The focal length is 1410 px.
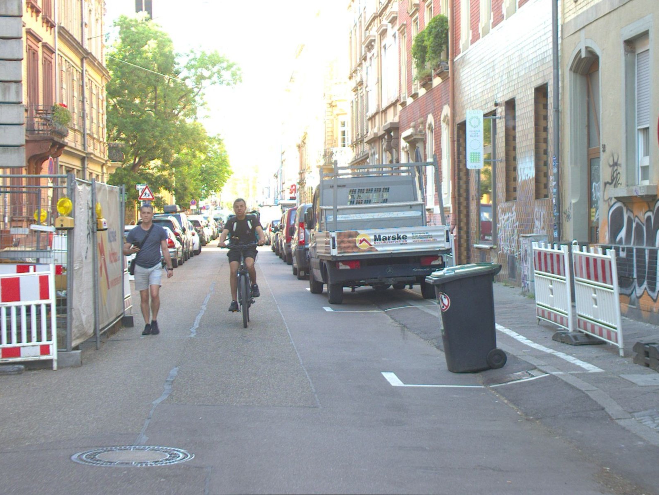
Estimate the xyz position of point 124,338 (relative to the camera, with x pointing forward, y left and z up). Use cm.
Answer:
(1795, 261, -115)

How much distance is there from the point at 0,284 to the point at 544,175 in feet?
44.6

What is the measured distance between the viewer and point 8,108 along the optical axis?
18.6 meters

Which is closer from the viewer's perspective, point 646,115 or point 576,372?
point 576,372

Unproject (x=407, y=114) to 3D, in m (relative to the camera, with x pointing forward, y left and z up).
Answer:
(50.04, -2.75, 4.66)

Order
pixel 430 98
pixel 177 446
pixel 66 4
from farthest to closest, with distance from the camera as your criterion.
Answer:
pixel 66 4, pixel 430 98, pixel 177 446

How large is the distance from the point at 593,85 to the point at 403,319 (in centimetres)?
497

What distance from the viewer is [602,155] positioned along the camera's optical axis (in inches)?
898

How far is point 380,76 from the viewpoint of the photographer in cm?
6045

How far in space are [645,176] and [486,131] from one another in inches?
381

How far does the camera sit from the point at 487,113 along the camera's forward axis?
29042 mm

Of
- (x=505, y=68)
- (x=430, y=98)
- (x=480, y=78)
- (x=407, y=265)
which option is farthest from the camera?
(x=430, y=98)

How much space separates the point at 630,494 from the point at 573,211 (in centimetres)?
1543

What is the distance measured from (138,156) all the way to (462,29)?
150ft

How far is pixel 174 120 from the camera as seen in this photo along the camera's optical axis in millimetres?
79261

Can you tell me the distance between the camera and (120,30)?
226 ft

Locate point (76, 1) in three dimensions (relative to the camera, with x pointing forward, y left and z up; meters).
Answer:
(52.61, 9.45, 9.14)

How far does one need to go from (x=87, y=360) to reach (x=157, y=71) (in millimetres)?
65741

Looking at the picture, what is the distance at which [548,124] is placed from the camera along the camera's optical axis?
83.9 ft

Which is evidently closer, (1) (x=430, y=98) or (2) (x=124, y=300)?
(2) (x=124, y=300)

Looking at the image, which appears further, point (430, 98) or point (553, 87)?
point (430, 98)

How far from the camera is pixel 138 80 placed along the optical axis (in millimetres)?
79837

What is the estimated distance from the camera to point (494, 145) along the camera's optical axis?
29038mm
